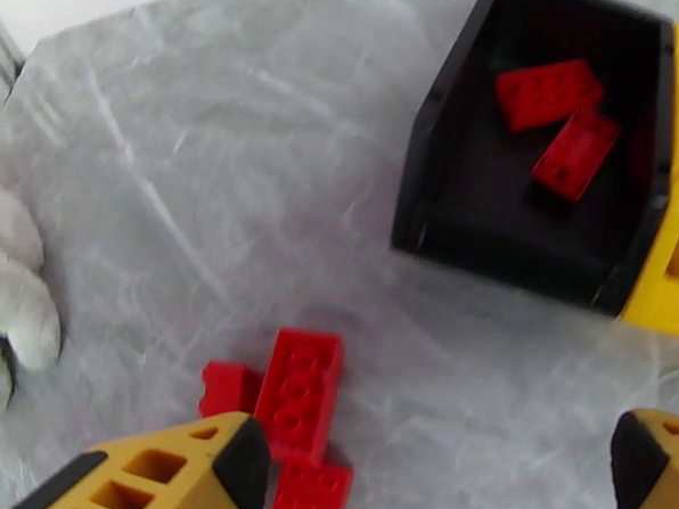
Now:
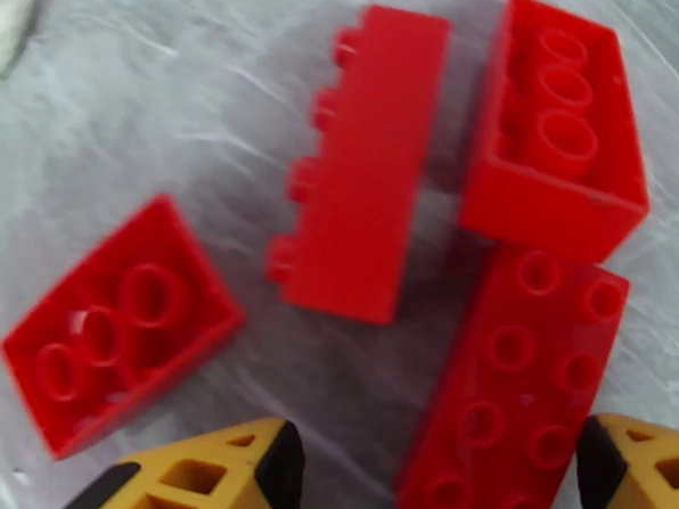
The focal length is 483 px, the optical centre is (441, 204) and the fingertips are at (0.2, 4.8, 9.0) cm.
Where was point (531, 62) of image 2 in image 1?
[284, 374]
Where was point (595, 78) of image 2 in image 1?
[318, 374]
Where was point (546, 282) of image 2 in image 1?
[299, 475]
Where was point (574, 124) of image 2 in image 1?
[293, 411]
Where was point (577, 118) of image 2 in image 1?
[296, 409]
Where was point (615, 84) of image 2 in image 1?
[322, 381]
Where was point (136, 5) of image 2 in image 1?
[118, 325]
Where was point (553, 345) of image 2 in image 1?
[304, 500]
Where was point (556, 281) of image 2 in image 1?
[303, 474]
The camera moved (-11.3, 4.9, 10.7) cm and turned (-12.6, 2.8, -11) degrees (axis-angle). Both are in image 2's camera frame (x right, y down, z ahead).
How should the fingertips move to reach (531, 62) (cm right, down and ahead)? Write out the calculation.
Same point in image 1: (284, 374)
Lens distortion: too large to triangulate
Estimated depth ~ 10.3 cm
Right of the camera ~ 2.0 cm
Down from the camera ~ -3.2 cm
Offset = (right, down, depth) - fingertips = (2.0, -3.2, 10.3) - (0.2, 4.8, 9.0) = (1.8, -8.0, 1.3) cm
Between the fingers? no
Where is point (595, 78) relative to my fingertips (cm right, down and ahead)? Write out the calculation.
Same point in image 1: (318, 374)
Lens distortion: too large to triangulate
Estimated depth ~ 10.6 cm
Right of the camera ~ 3.6 cm
Down from the camera ~ -3.0 cm
Offset = (right, down, depth) - fingertips = (3.6, -3.0, 10.6) - (0.2, 4.8, 9.0) = (3.4, -7.8, 1.6) cm
Between the fingers? no
